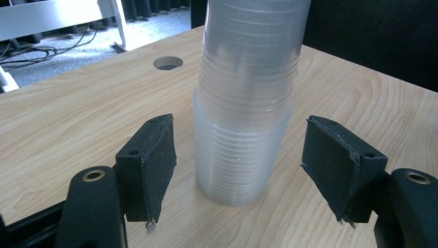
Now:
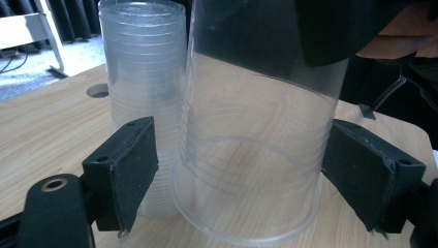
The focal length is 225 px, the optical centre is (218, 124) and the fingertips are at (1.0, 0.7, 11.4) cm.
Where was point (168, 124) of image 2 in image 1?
[264, 99]
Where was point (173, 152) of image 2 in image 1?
[263, 133]
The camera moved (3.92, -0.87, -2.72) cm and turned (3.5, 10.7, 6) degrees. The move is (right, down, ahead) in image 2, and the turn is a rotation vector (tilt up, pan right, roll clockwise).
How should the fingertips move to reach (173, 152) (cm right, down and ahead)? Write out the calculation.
Match in image 1: (263, 133)
Lens distortion: small
With the camera's turn undone = (263, 133) rotated by (-3.5, -10.7, -6) degrees = (222, 144)
Shift in x = 222 − 173 = 49 px
Pixels from centre = 222 − 218 = 4 px
Depth = (focal length × move right − pixels from centre × move ahead) / shift = (225 × 3.92 − 4 × (-2.72)) / 49 = (882 − (-10.88)) / 49 = 892.88 / 49 = 18.2 cm
Right of the camera = (x − centre x) × depth / focal length = (173 − 218) × 18.2 / 225 = -3.6 cm
Down from the camera = (y − centre y) × depth / focal length = (152 − 124) × 18.2 / 225 = 2.3 cm
From the fingertips = (right, down, depth) − fingertips = (-3.6, 2.3, 18.2) − (1.0, 0.7, 11.4) = (-4.6, 1.6, 6.8) cm
Is that point where the fingertips would close? no
